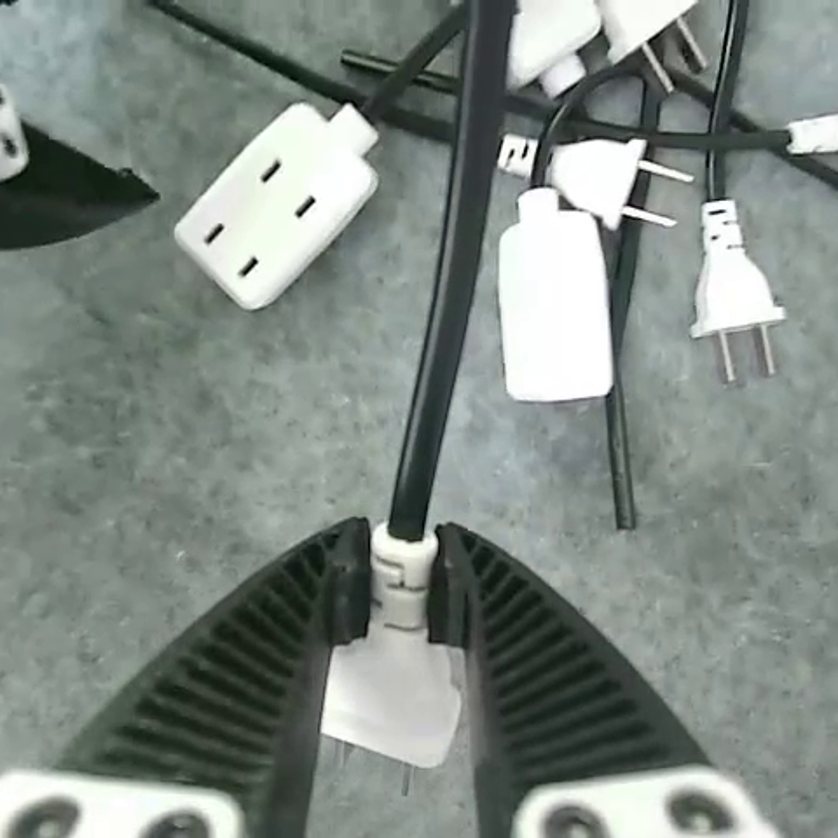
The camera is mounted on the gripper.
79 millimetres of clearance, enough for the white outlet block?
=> Yep
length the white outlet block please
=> Approximately 58 millimetres.
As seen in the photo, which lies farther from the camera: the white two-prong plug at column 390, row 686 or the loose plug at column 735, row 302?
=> That would be the loose plug.
